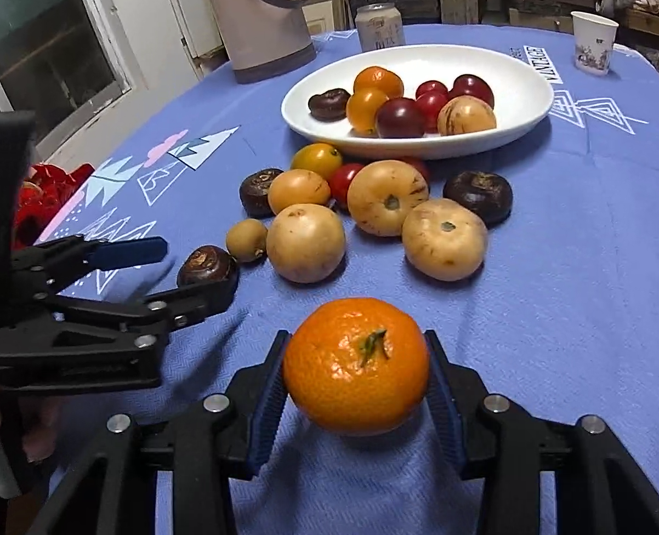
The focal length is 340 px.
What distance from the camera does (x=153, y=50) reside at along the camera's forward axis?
1.134 m

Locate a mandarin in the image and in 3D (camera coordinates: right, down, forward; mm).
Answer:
(356,365), at (7, 28, 93)

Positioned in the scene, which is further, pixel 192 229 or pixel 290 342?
pixel 192 229

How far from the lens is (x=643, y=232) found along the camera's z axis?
0.146m

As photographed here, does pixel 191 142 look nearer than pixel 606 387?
No

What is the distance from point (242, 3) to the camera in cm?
39.8

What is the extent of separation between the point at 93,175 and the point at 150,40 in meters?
1.182

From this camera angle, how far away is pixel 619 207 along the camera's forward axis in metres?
0.163

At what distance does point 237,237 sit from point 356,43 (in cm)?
50.4

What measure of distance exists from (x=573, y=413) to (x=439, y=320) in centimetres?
8.0

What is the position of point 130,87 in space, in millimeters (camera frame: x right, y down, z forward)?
(-928, -801, 1182)

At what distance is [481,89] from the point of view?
0.224 meters

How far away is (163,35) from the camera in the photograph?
3.719ft

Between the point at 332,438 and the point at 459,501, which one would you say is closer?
the point at 459,501

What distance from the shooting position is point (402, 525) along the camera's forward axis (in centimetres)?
10.1

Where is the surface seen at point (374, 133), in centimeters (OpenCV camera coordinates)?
(3.5, -11.0, 25.9)

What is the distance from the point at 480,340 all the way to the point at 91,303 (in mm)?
176

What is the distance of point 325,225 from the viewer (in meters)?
0.176

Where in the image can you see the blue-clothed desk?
(607, 279)
